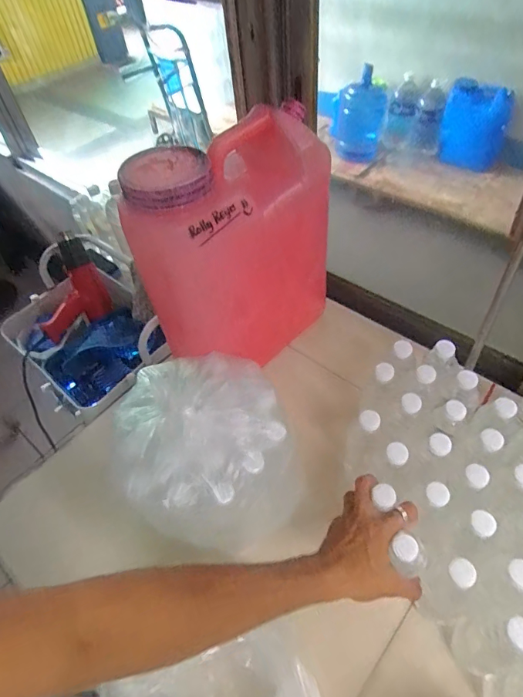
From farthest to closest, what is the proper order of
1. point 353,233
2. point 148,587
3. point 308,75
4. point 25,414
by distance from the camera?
point 353,233 → point 25,414 → point 308,75 → point 148,587

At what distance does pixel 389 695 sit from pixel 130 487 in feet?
1.299

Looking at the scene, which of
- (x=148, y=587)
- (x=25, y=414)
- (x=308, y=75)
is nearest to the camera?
(x=148, y=587)

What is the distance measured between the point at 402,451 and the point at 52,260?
99.2 centimetres

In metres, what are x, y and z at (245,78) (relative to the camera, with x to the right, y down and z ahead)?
(-0.027, -0.463, 0.750)

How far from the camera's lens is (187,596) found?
0.369 meters

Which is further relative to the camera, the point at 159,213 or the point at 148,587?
the point at 159,213

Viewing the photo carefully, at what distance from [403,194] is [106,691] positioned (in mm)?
2550

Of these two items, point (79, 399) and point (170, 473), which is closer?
point (170, 473)

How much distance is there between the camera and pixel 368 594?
1.550 ft

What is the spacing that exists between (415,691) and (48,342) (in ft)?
3.158

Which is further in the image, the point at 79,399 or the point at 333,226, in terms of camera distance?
the point at 333,226

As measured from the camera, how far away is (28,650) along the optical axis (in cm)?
29.2

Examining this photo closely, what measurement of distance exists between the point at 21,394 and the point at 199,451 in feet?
5.187

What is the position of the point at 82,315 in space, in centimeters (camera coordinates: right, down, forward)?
(-43.8, -8.0, 107.1)

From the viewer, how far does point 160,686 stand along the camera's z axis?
48.5 cm

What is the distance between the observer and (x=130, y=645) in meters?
0.333

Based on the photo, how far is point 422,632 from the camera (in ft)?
1.858

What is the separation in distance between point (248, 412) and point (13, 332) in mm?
820

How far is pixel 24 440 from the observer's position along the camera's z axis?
5.834 feet

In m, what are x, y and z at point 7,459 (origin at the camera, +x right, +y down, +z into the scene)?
(-1.028, 0.448, 1.772)

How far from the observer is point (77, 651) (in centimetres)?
30.9

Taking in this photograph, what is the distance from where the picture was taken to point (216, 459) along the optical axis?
54.4cm
